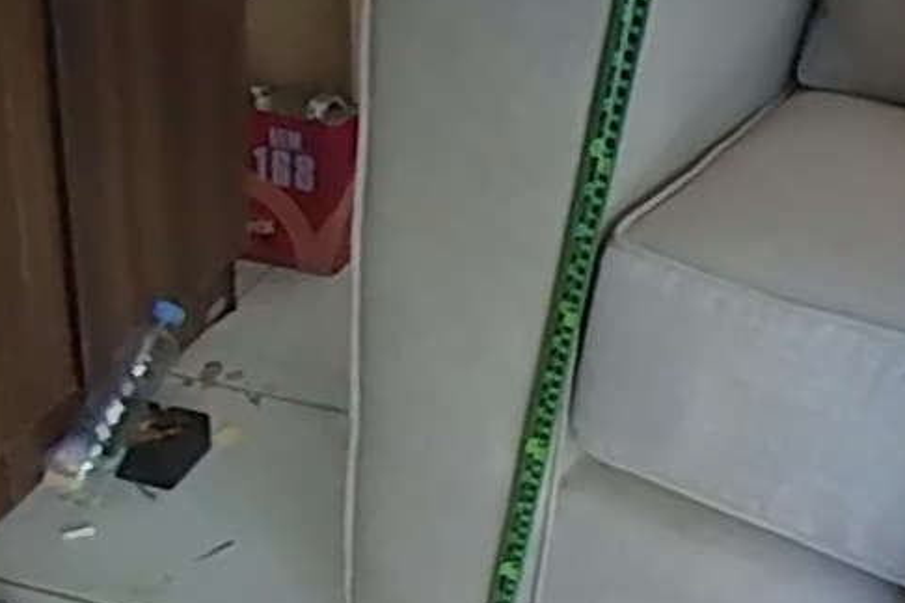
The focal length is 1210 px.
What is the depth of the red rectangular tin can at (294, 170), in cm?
170.8
